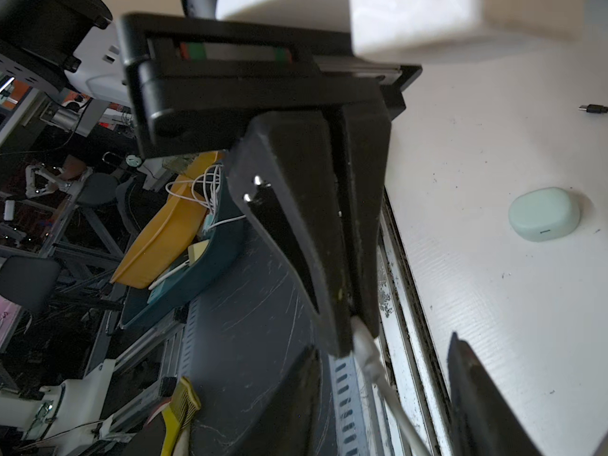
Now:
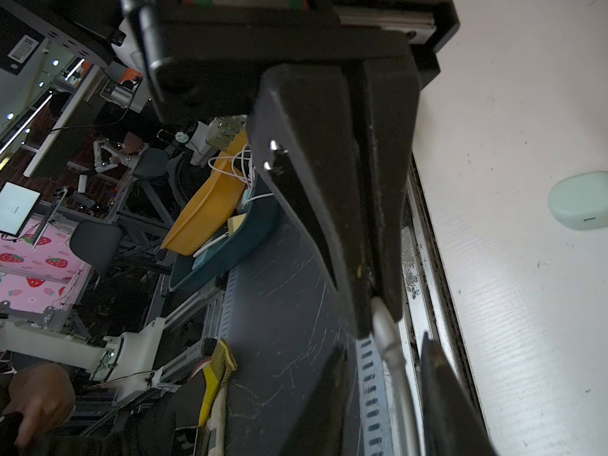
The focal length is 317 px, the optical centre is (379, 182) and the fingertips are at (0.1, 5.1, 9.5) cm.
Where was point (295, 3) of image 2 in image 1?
[280, 56]
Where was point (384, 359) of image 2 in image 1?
[365, 374]
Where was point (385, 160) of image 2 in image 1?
[361, 192]
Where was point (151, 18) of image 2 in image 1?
[150, 73]
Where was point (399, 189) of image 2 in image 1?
[374, 217]
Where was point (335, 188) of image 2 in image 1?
[318, 219]
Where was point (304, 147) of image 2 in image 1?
[290, 183]
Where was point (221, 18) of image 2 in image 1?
[215, 71]
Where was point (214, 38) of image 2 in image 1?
[209, 90]
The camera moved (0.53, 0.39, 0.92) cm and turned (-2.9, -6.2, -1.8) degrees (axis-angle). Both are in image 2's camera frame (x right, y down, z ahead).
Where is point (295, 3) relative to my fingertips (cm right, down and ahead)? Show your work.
Match in image 1: (280, 56)
Lens distortion: small, but non-square pixels can throw off triangulation
Depth by eye ≈ 9.8 cm
Right of the camera ≈ -2.6 cm
Down from the camera ≈ -5.2 cm
From the fingertips = (right, down, depth) − fingertips = (-2.6, -5.2, 9.8) − (0.1, 5.1, 9.5) = (-2.7, -10.3, 0.3) cm
Is that point where the fingertips would close? no
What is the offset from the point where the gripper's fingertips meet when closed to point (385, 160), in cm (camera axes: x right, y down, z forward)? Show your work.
Match in image 1: (361, 192)
Lens distortion: small, but non-square pixels can throw off triangulation
Depth by eye ≈ 11.2 cm
Right of the camera = (x − centre x) × depth / focal length = (385 − 379) × 11.2 / 317 = 0.2 cm
Down from the camera = (y − centre y) × depth / focal length = (160 − 182) × 11.2 / 317 = -0.8 cm
From the fingertips = (right, down, depth) − fingertips = (0.2, -0.8, 11.2) − (0.1, 5.1, 9.5) = (0.1, -5.9, 1.7) cm
Is that point where the fingertips would close? no
